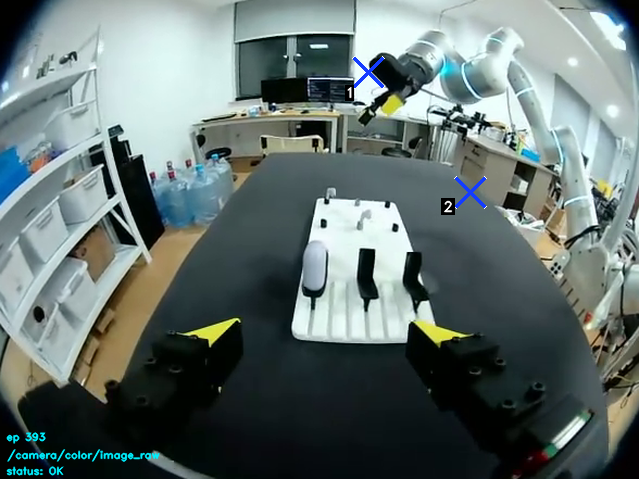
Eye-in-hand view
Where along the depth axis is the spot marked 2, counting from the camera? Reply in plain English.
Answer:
Depth: 0.53 metres.
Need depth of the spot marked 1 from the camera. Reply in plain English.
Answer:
The spot marked 1 sits about 2.21 metres away.
